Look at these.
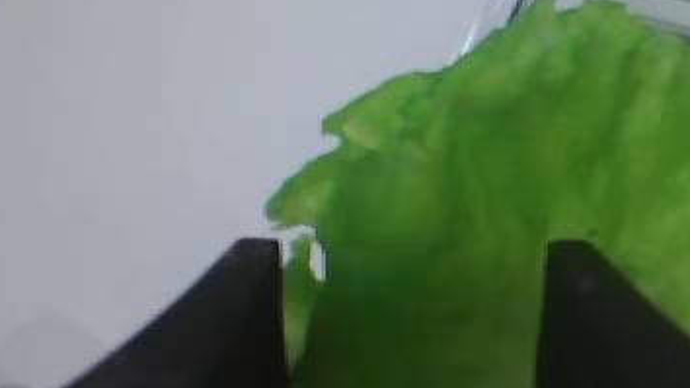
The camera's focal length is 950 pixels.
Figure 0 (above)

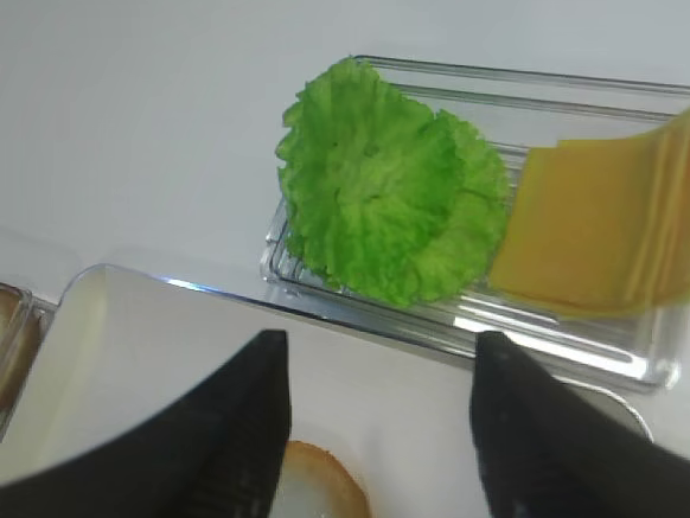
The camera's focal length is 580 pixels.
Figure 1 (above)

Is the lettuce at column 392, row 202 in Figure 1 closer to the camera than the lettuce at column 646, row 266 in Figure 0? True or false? false
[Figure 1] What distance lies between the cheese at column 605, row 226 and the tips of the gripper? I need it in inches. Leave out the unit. 7.4
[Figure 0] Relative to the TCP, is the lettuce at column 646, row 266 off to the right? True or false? true
